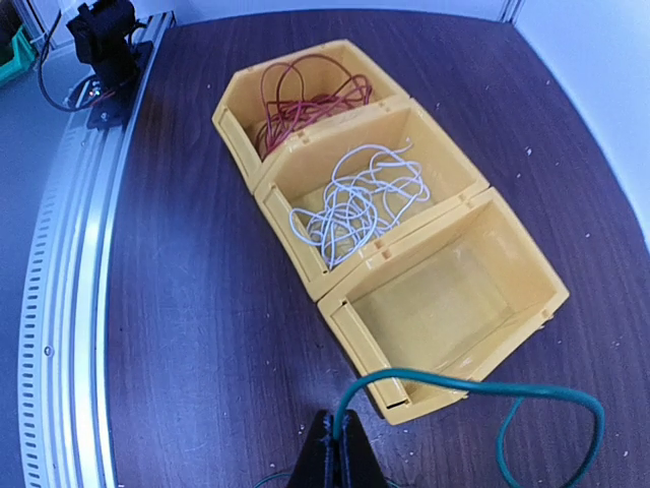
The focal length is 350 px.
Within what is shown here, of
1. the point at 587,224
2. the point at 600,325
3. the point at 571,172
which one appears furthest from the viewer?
the point at 571,172

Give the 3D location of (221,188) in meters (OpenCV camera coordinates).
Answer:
(-0.117, -0.057, 0.357)

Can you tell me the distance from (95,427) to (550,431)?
0.45 metres

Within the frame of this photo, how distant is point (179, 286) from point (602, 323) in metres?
0.47

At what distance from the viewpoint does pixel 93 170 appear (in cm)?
36.0

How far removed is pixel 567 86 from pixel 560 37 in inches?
4.25

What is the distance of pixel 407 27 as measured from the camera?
0.51m

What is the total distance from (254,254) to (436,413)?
226 mm

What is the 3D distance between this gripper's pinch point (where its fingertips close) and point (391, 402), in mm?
173

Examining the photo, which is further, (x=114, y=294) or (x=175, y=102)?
(x=175, y=102)

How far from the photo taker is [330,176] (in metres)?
0.34

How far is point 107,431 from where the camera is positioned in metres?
0.24

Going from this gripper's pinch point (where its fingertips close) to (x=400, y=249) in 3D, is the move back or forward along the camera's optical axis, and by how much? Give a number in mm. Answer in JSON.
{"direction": "forward", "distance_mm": 159}

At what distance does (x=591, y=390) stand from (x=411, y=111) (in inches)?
14.21

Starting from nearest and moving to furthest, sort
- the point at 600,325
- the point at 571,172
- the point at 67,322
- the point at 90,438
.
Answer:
the point at 90,438, the point at 67,322, the point at 600,325, the point at 571,172

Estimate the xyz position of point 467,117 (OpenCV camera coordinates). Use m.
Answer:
(0.188, -0.169, 0.425)

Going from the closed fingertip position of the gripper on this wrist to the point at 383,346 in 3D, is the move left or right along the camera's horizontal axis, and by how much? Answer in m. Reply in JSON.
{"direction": "right", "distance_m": 0.046}

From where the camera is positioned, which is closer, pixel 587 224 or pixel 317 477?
pixel 317 477

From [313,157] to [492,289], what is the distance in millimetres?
219

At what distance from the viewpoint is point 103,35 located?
0.32m

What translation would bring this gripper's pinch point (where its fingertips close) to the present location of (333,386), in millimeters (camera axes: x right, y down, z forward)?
(1, 71, 189)

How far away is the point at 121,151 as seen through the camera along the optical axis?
0.37 meters

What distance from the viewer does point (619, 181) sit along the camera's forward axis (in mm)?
407

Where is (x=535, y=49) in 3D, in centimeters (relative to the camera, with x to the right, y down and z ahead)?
(41.7, -39.0, 53.7)

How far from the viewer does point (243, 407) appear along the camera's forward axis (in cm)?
26.9

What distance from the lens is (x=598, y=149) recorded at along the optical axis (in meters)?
0.43
